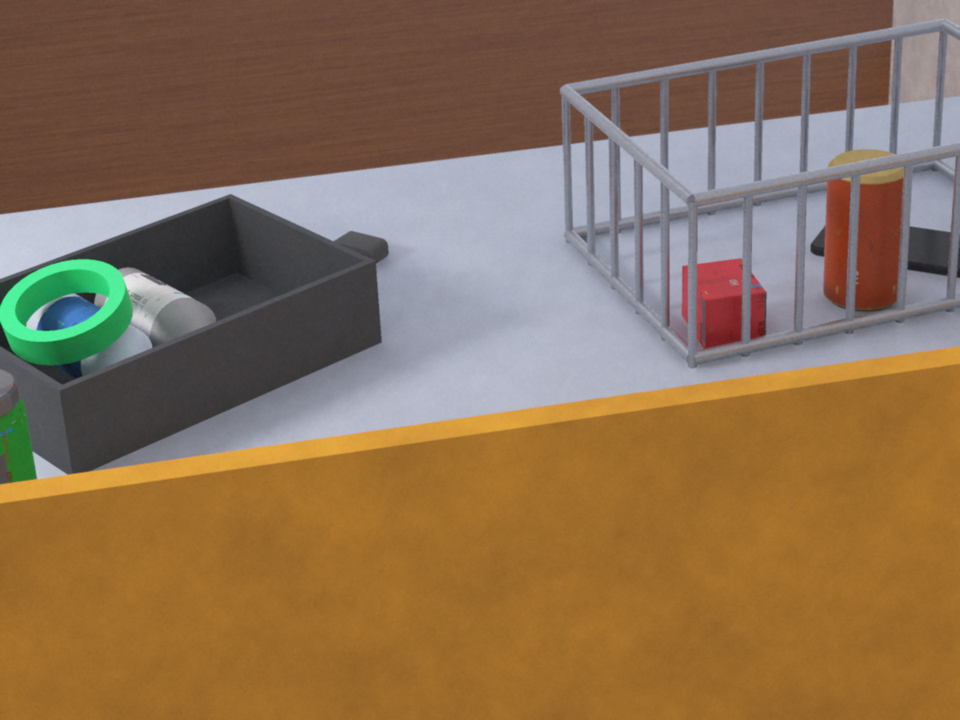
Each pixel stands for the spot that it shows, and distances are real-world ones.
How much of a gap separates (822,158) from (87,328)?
0.786 meters

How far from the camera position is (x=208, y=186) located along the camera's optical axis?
152.13 inches

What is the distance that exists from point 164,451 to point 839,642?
1.859 feet

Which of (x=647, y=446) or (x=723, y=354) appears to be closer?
(x=647, y=446)

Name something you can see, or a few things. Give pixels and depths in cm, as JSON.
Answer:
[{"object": "can", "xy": [870, 234], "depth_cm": 172.7}, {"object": "box", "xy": [723, 302], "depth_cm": 169.8}]

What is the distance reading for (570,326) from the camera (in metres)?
1.764

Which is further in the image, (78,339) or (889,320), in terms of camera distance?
(889,320)

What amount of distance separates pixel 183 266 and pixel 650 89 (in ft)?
8.128

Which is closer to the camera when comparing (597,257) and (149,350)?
(149,350)

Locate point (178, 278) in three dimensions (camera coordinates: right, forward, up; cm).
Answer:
(-26.2, 183.6, 7.0)

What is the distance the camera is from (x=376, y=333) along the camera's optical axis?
68.76 inches

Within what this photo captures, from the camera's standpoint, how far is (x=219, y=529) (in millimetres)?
1169

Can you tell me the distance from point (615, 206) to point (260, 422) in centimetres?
36.5

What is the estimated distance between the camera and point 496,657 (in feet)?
4.098

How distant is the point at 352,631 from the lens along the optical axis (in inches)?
48.00

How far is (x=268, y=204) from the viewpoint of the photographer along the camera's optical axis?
6.615 ft

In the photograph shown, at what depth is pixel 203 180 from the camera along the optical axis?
153.08 inches

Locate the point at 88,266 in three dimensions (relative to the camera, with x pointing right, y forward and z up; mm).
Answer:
(-312, 1687, 74)
